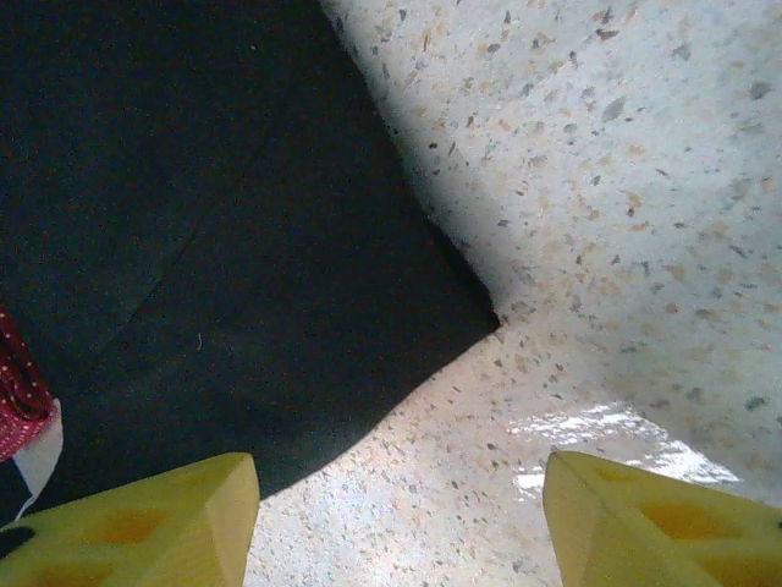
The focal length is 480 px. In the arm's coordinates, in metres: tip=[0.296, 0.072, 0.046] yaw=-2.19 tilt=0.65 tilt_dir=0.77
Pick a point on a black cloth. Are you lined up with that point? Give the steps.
Black cloth: at (229, 278)
Going straight down, the gripper lands at: (488, 393)
Offset right in the image ≈ -0.099 m
Offset up in the image ≈ 0.014 m
Image right, in the arm's axes = (cos(yaw), sin(yaw)) = (cos(-2.19), sin(-2.19)) = (-0.580, -0.814)
Image up, in the arm's axes = (-sin(yaw), cos(yaw)) = (0.814, -0.580)
Move = offset right × image right + offset up × image up = -0.099 × (-0.580, -0.814) + 0.014 × (0.814, -0.580) = (0.069, 0.072) m
New position = tip + move = (0.296, 0.072) + (0.069, 0.072) = (0.365, 0.144) m
Distance to move = √(0.069² + 0.072²) = 0.100 m
Lined up (within 0.02 m)? 0.100 ≥ 0.02, so no
